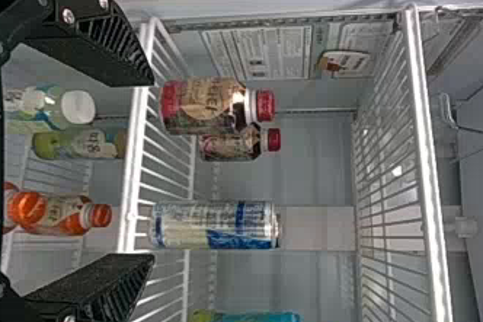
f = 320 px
Operator: Does the width of the bottle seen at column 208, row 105 exceed 12 cm? Yes or no?
Robot: No.
Operator: Given the location of the red cap seen at column 266, row 101, what camera-frame translation (left/right, up/down, forward/back) would bring the bottle seen at column 208, row 105 to it? Roughly is fine.
Robot: 6 cm to the right; 1 cm up; 1 cm forward.
